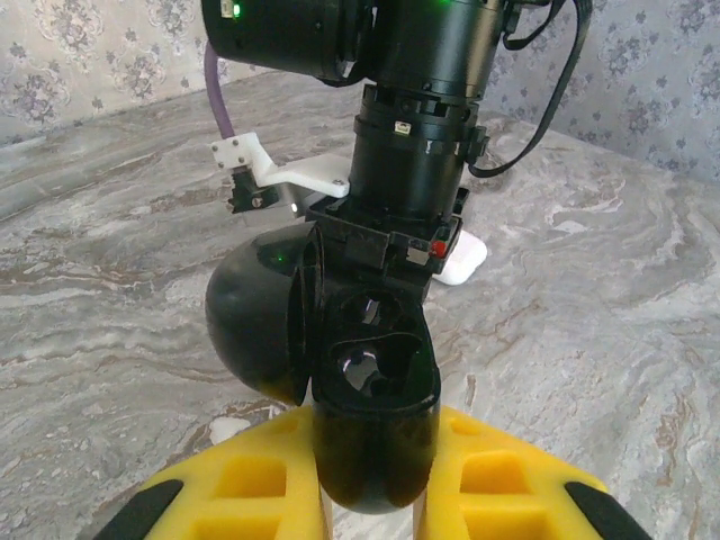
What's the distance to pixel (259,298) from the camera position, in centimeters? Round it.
7 cm.
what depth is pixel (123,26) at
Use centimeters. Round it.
50 cm.
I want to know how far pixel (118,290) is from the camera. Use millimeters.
313 mm.
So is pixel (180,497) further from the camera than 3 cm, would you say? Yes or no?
Yes.
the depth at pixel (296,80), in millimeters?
665 mm.
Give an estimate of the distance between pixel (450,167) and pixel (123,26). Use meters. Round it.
0.48 m.
